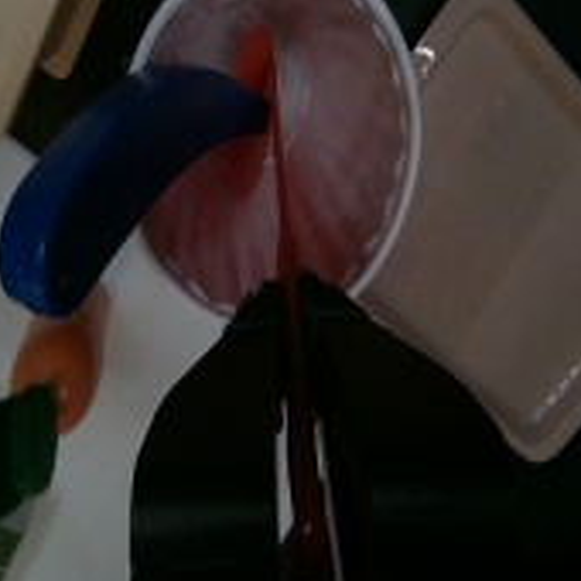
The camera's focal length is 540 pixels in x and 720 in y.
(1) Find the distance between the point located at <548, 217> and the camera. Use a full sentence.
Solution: The distance from the camera to the point located at <548, 217> is 12.8 inches.
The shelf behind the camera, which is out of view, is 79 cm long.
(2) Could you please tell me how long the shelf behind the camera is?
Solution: The shelf behind the camera is 79 cm long.
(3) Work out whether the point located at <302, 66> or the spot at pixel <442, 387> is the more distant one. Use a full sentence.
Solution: Comparing how far the point located at <302, 66> and the spot at pixel <442, 387> are from the camera, the farther is the point located at <302, 66>.
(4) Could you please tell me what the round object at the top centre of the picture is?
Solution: A white-rimmed bowl or cup
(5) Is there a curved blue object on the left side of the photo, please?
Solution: Yes, there is a curved blue object on the left.
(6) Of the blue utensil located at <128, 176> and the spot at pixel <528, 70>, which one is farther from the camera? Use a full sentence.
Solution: Between the blue utensil located at <128, 176> and the spot at pixel <528, 70>, the one that lies farther from the camera is the spot at pixel <528, 70>.
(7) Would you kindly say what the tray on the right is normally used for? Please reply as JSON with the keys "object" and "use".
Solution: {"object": "tray", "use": "holding or carrying items"}
